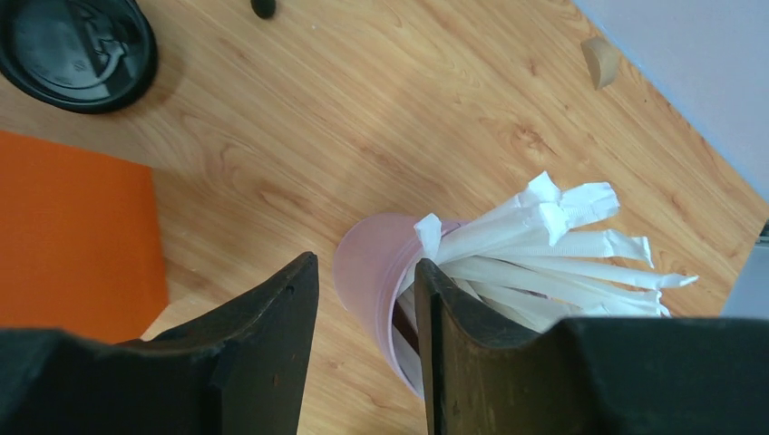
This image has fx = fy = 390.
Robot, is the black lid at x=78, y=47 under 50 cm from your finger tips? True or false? True
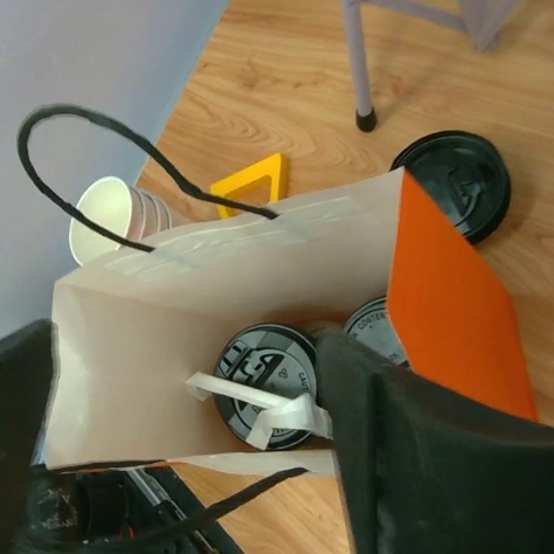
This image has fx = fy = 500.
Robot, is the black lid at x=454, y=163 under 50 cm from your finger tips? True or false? True
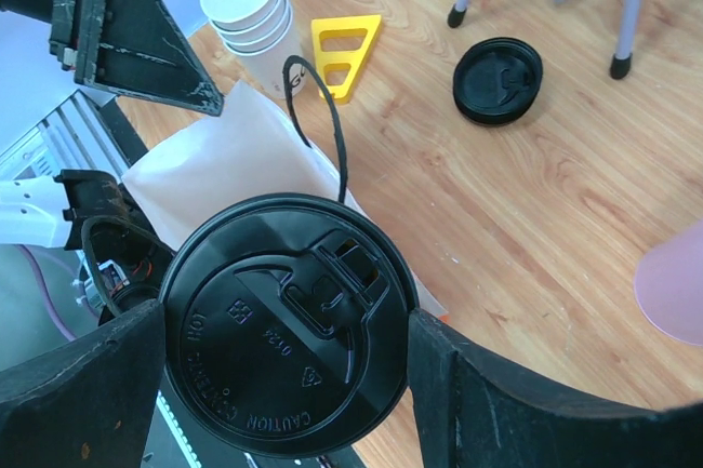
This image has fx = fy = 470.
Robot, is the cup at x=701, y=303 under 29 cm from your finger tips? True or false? False
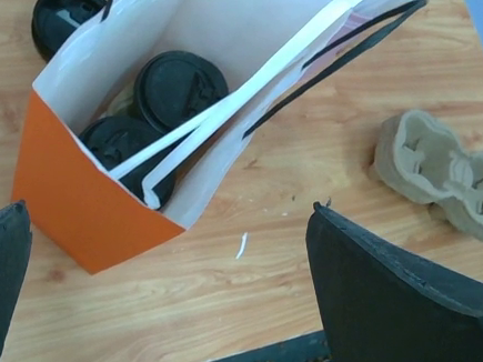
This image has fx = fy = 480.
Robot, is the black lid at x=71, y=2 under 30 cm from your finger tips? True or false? False
